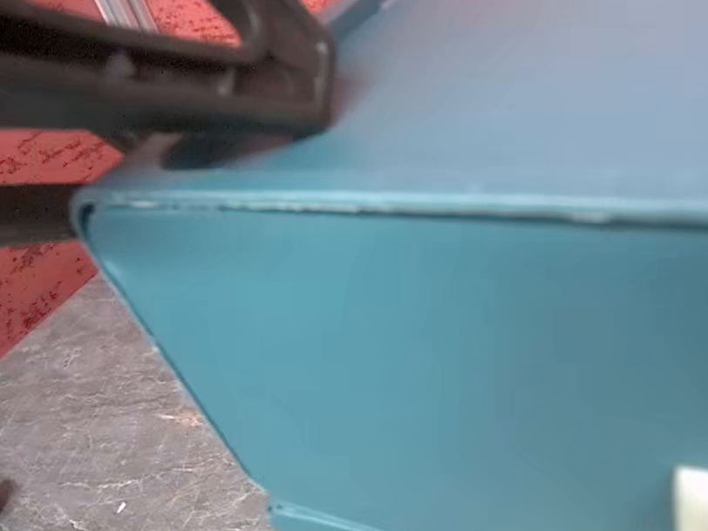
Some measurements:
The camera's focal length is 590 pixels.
[request] I'd like the distance from the camera to the spot at (582, 306). Measure in millimetres. Digits only.
[reply] 60
[request] What's the range from the camera to the spot at (495, 56) (millimetres)? Digits only.
[reply] 95
[request] What distance separates the spot at (494, 124) from the camera (millimetres)? Digits only.
[reply] 76
[request] the spot at (633, 97) vs the spot at (23, 392), which is further away
[reply] spot at (23, 392)
[request] What's the z-distance of the spot at (631, 90) from the camera (millimetres)? Digits only.
[reply] 74
[request] So how far away from us is the spot at (121, 178) in this picture (millimetres)? Digits only.
[reply] 90
